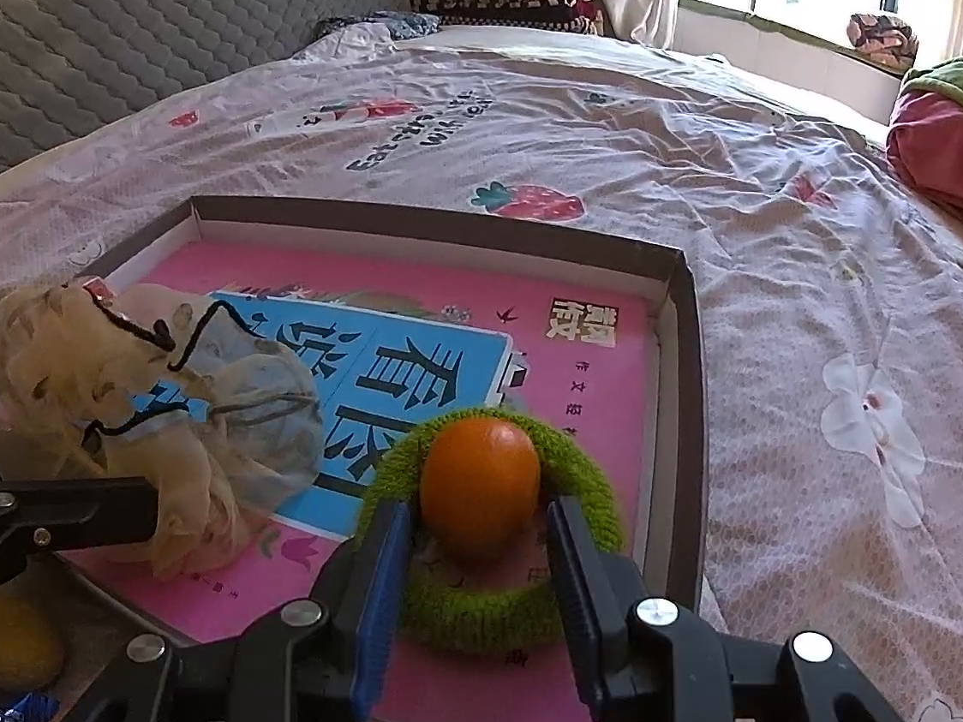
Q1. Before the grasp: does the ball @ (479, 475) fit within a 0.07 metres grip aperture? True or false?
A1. True.

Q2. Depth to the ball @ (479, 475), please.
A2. About 13.0 centimetres.

